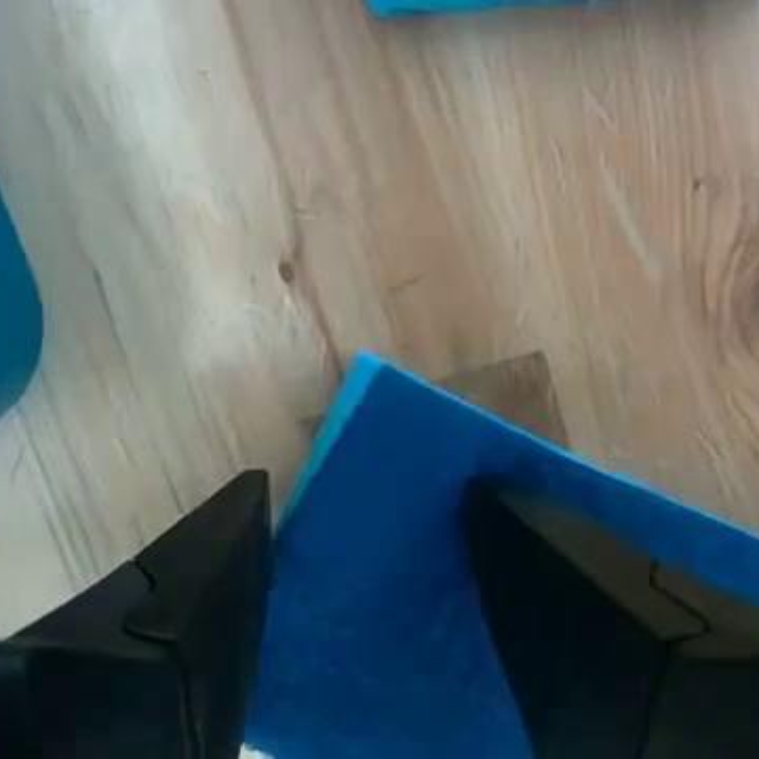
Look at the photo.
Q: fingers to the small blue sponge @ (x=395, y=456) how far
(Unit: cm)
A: Something like 1.5 centimeters.
